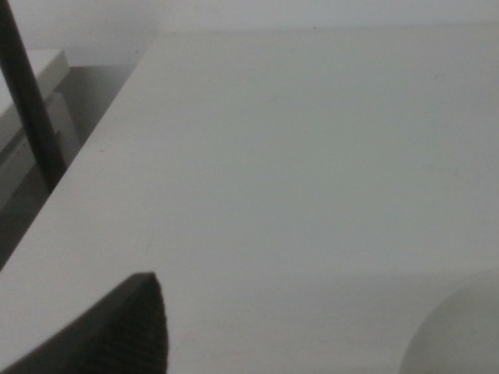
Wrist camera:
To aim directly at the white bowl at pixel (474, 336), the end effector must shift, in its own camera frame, down.
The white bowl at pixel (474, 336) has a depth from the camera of 27 centimetres.
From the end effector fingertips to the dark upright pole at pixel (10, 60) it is 37 centimetres.
